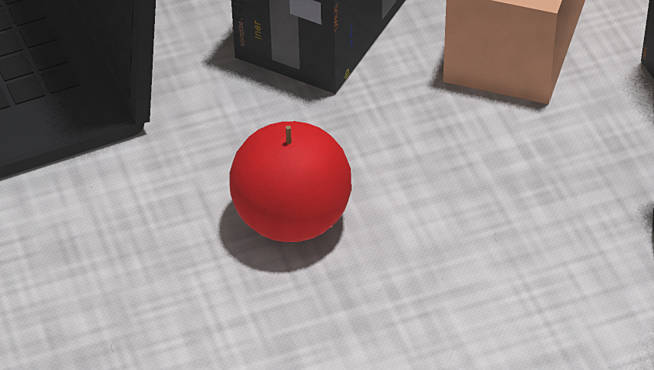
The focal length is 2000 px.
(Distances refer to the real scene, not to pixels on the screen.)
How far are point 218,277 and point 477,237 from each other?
12.9 cm

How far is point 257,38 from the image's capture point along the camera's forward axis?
1053 millimetres

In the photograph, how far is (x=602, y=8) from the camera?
3.598 ft

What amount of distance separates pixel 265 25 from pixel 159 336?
18.9cm

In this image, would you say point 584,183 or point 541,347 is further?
point 584,183

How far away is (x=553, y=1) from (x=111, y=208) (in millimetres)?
245

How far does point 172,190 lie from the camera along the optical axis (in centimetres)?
100.9

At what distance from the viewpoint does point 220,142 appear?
3.384 ft

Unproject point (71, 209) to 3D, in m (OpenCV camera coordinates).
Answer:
(-0.128, 0.012, 1.002)

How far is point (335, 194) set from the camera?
0.956 m

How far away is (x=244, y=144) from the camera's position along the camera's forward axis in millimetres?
966

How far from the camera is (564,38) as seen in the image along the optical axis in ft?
3.439

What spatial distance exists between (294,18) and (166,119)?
0.086 meters

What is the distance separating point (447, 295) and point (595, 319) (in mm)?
71

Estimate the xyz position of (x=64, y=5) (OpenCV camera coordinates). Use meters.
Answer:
(-0.143, -0.098, 1.088)

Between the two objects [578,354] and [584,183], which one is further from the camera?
[584,183]

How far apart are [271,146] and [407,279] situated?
9.3 cm

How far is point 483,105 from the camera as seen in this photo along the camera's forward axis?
1.047 meters

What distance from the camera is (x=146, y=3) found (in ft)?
3.193

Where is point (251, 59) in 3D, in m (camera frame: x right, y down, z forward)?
(-0.040, -0.067, 1.068)
